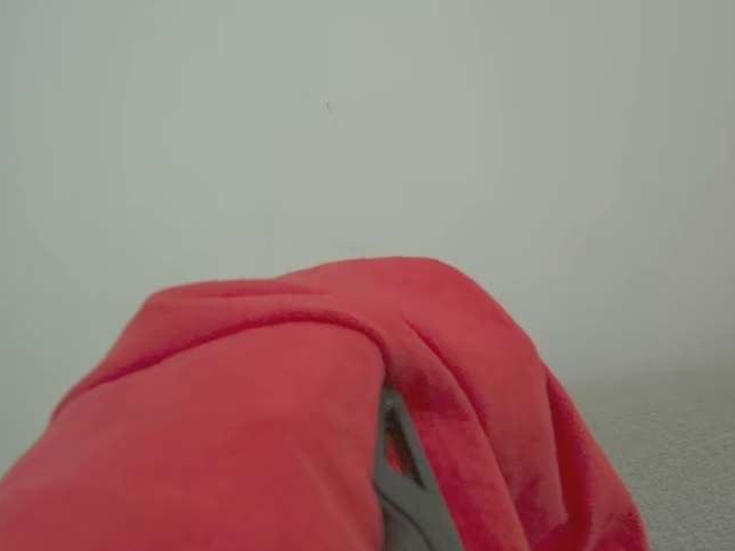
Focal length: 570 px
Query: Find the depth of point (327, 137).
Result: 62.9 cm
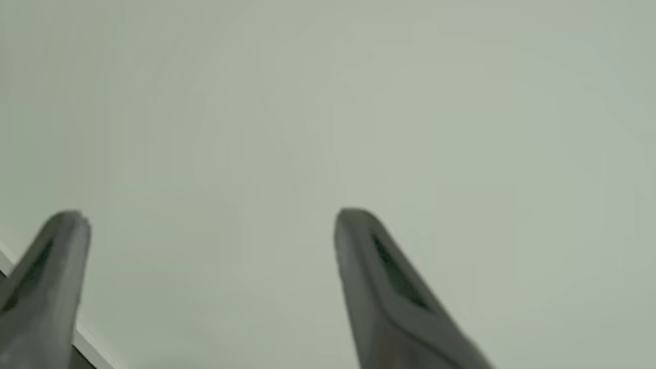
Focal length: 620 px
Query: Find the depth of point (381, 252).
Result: 9.4 cm
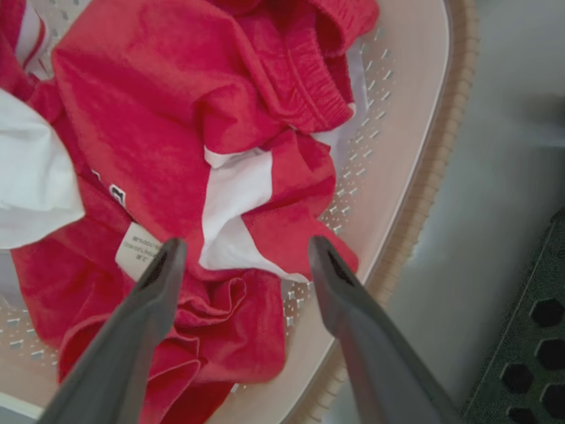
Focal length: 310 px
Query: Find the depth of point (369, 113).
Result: 20.8 cm
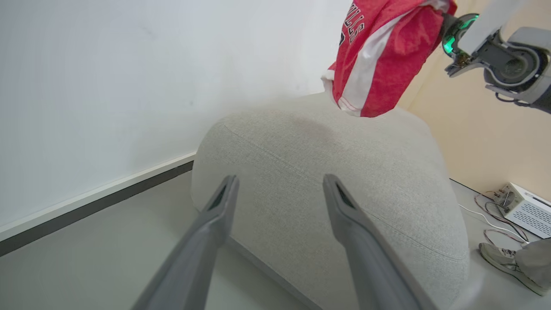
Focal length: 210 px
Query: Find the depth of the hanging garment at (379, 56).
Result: 25.8 cm
